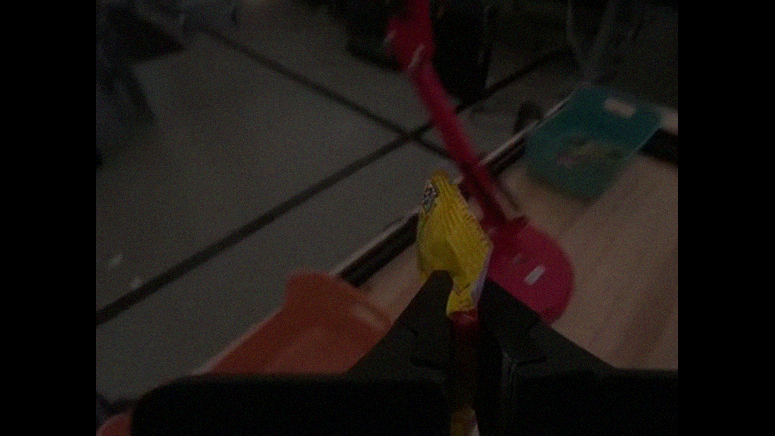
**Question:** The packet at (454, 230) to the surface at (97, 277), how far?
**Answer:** approx. 1.83 m

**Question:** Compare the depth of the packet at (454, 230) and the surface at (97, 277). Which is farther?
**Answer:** the surface at (97, 277)

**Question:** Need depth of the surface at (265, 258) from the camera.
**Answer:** approx. 1.58 m

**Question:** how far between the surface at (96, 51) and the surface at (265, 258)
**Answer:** approx. 1.74 m

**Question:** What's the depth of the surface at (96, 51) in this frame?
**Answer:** approx. 2.30 m

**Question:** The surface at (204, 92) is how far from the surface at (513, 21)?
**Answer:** approx. 2.50 m

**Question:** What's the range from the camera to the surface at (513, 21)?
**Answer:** approx. 3.27 m

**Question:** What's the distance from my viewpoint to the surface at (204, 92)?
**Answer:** approx. 2.62 m

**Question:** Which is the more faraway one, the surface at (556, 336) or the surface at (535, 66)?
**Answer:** the surface at (535, 66)

